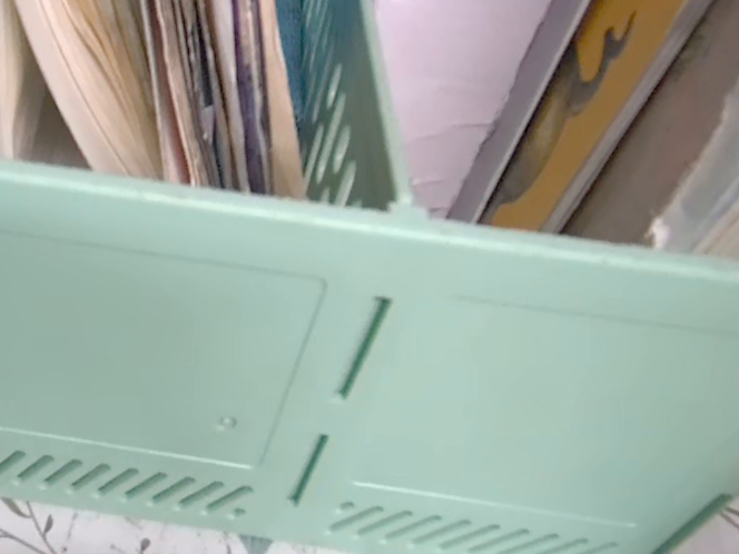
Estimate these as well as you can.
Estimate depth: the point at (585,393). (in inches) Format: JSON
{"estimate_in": 5.9}

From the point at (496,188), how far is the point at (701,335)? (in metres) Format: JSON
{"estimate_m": 0.084}

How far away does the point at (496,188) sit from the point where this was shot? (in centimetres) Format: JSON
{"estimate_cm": 21.9}

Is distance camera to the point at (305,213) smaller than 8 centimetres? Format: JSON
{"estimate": false}

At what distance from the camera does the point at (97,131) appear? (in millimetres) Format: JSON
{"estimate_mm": 162}

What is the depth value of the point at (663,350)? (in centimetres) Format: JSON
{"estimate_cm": 14.5}

